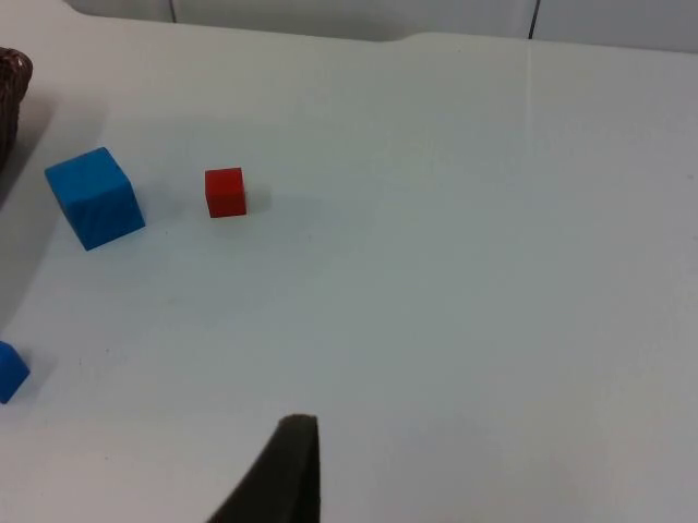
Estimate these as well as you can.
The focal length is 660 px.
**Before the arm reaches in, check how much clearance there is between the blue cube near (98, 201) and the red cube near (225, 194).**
2.0 inches.

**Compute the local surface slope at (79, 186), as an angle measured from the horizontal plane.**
1 deg.

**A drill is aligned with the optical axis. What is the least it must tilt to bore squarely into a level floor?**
41 deg.

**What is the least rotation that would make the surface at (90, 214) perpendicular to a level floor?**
2 deg.

